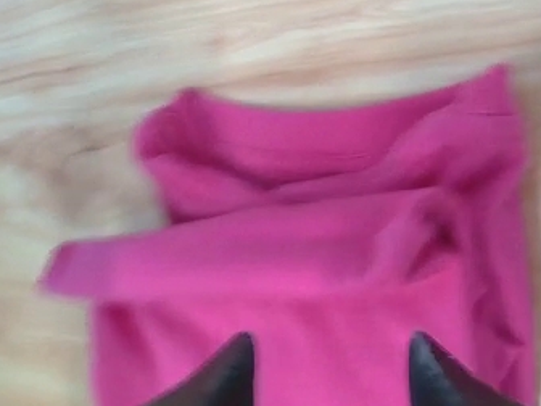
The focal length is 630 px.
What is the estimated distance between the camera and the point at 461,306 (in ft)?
0.654

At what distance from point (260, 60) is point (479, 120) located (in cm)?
11.7

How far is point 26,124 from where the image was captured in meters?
0.391

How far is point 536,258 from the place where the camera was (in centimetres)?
21.3

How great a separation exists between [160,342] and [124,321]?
22 millimetres

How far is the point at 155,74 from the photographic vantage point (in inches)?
12.70

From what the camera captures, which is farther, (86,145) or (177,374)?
(86,145)

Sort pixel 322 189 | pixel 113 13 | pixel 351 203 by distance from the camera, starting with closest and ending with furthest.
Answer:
pixel 351 203 < pixel 322 189 < pixel 113 13

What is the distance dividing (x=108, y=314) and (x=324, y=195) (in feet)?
0.402

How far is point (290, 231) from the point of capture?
23.2 cm

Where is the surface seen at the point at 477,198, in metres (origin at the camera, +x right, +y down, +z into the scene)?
(0.068, -0.001, 0.202)

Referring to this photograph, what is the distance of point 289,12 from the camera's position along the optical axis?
0.890 ft

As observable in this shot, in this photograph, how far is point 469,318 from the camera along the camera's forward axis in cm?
20.0

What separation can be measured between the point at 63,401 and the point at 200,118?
21.4cm

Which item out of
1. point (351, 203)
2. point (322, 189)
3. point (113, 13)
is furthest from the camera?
point (113, 13)

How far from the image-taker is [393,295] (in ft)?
0.699

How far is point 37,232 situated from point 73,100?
0.286ft

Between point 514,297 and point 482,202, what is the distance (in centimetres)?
3.5

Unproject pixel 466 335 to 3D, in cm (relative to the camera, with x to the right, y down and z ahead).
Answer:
(6.5, 4.4, 20.0)

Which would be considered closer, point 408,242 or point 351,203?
point 408,242

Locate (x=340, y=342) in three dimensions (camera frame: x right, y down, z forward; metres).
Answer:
(0.026, 0.051, 0.226)

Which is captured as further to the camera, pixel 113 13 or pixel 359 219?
pixel 113 13

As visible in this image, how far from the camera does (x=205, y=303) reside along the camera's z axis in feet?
0.870
